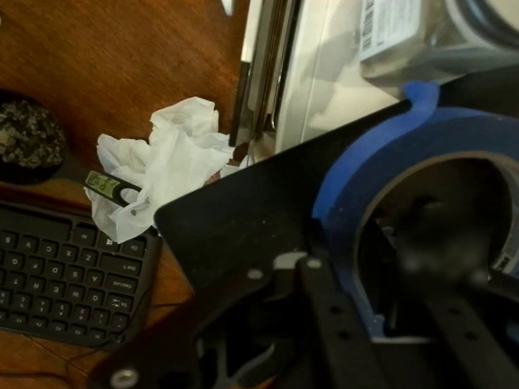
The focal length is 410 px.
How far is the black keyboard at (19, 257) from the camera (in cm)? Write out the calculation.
Actual size ≈ 12.7 cm
Opposite edges: (4, 329), (31, 205)
Apparent size = √((31 - 4)² + (329 - 205)²) = 127 px
Distance = focal length × actual size / apparent size = 410 × 12.7 / 127 = 41.0 cm
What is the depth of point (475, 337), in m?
0.09
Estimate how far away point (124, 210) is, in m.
0.37
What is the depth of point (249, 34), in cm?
20.1
